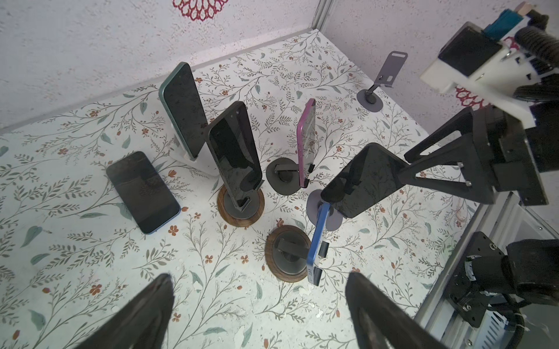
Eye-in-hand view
Suppose one were moved onto the camera's line of sight to the other, both keeping their distances. Which of the dark phone at [365, 181] or the blue-edged phone at [313, 258] would do the blocking? the blue-edged phone
To centre the dark phone at [365, 181] in the frame, would a left or right pan of the camera help? right
Assuming the blue-edged phone at [313, 258] and the dark phone at [365, 181] were identical in real size, which would cover more pixels, the blue-edged phone at [313, 258] or the dark phone at [365, 181]? the blue-edged phone
